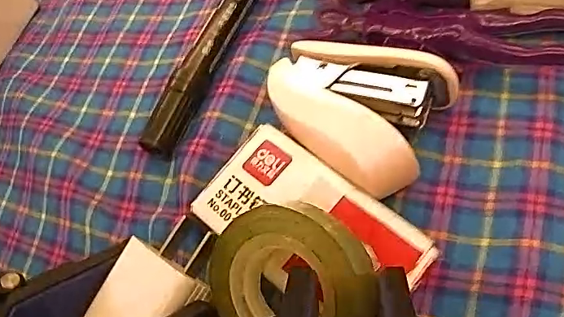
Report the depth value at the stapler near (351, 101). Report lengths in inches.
Approximately 6.0in.
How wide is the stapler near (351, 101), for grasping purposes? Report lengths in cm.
Approximately 5.2cm.
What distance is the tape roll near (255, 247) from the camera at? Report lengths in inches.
Approximately 5.1in.
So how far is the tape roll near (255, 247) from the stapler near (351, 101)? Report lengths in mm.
Approximately 54mm.
